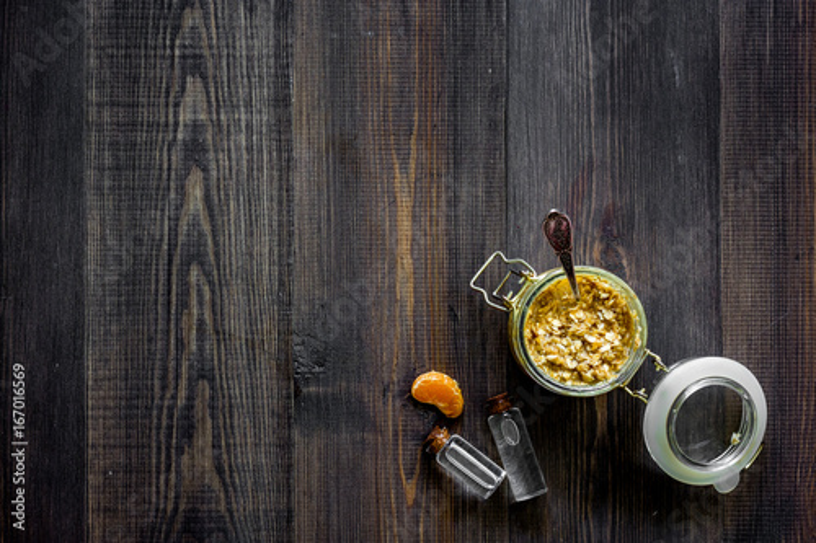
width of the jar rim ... 4 inches
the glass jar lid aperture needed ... 4 inches
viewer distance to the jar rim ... 29 inches
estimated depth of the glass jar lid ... 31 inches
